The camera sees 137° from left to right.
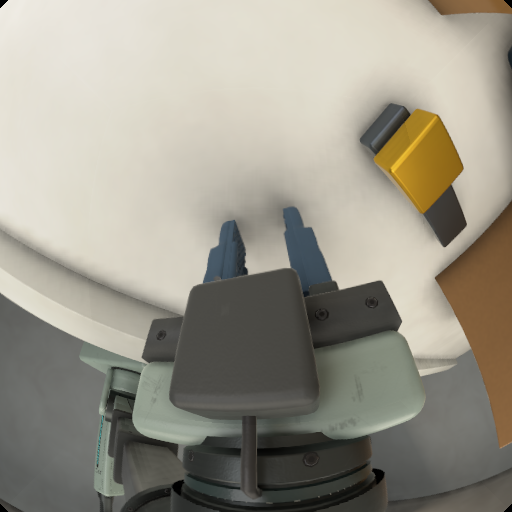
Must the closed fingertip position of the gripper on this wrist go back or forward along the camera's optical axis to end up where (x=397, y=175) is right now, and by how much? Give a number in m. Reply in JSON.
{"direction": "back", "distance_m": 0.062}

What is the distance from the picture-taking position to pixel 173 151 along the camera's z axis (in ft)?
0.40

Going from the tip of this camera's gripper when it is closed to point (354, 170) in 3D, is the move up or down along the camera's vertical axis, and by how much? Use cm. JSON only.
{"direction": "up", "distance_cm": 4.2}

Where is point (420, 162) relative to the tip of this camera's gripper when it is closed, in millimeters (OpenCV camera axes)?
(87, -33, -69)

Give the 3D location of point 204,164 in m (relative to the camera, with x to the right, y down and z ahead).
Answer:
(-0.034, -0.061, 0.131)

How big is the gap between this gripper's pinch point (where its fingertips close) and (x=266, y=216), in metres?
0.01

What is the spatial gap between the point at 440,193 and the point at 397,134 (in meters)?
0.05

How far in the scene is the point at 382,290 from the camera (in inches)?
2.59

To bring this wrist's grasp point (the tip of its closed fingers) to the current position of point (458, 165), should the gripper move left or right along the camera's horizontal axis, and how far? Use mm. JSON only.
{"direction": "right", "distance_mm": 124}

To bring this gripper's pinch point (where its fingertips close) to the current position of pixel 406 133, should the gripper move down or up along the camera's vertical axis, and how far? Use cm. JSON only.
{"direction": "up", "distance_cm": 5.0}

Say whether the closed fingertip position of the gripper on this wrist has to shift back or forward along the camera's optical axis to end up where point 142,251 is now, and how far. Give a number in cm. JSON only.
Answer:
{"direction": "forward", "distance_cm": 2.4}

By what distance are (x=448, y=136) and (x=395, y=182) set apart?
0.05m

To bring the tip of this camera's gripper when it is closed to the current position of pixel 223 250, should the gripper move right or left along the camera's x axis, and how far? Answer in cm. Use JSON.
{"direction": "left", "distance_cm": 2.4}

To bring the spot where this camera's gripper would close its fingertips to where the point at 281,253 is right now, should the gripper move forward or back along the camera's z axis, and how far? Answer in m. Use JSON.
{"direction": "forward", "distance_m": 0.032}

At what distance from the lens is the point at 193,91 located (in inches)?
3.82

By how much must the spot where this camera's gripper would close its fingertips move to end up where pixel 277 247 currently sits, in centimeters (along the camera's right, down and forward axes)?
(1.3, 1.2, 2.7)

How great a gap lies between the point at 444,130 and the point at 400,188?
48 mm

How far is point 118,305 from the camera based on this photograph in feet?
0.69

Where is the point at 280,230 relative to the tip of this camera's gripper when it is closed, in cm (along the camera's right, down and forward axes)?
(1.5, -0.1, 1.5)

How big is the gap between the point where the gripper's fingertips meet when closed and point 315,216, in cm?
4.4
